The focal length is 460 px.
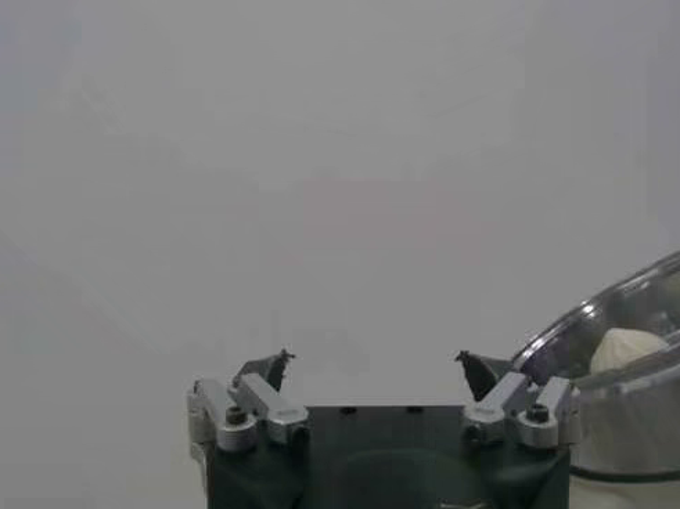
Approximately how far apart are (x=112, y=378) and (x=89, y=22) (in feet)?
1.564

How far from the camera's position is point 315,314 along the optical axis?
62.3 centimetres

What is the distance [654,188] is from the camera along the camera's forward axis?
0.752 meters

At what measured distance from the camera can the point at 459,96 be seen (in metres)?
0.726

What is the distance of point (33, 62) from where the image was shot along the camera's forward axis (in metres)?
0.605

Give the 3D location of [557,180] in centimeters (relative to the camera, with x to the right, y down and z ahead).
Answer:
(35.3, -12.0, 73.0)

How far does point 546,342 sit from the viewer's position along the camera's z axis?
1.589 ft

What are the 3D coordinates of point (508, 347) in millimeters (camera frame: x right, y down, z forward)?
(248, 137, 661)

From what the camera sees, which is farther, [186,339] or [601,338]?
[186,339]

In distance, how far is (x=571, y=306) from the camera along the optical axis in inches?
26.99

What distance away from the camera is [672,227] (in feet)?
2.424

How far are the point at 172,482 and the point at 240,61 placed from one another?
57.2 cm

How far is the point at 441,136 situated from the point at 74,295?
56.0cm

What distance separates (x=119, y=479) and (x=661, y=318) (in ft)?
2.107

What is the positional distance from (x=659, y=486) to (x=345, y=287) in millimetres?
418

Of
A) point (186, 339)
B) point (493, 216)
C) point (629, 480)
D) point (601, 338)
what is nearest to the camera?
point (629, 480)

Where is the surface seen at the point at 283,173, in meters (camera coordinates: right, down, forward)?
(-0.080, -0.114, 0.647)

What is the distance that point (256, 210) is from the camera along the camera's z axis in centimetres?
63.1

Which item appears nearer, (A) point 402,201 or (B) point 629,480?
(B) point 629,480

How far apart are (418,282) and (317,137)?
25.7cm

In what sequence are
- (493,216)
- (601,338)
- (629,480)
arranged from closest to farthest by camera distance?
(629,480), (601,338), (493,216)

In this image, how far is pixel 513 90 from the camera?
0.748m

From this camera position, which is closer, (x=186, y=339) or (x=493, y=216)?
(x=186, y=339)
